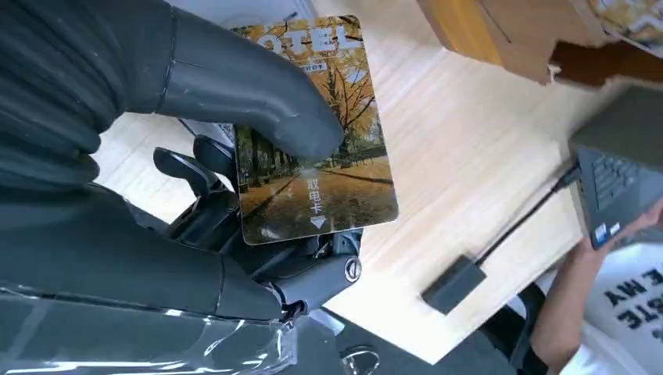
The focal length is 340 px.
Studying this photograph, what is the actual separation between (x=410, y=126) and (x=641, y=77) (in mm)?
200

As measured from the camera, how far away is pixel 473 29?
0.748 feet

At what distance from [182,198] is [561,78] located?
0.287 m

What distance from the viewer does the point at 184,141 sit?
0.866 feet

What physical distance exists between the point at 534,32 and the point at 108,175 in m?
0.295

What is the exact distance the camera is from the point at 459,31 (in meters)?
0.250

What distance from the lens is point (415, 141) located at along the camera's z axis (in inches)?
14.59

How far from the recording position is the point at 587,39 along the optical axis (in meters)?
0.149

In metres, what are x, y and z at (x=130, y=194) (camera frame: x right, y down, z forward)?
(-0.160, 0.003, 0.269)

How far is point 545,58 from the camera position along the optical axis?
0.606ft

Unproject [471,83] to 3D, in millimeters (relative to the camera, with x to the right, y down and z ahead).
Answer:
(148, -112, 355)

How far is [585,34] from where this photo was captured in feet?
0.484

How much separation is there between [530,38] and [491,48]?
4.9 centimetres

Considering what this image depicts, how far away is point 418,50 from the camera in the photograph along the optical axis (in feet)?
0.996
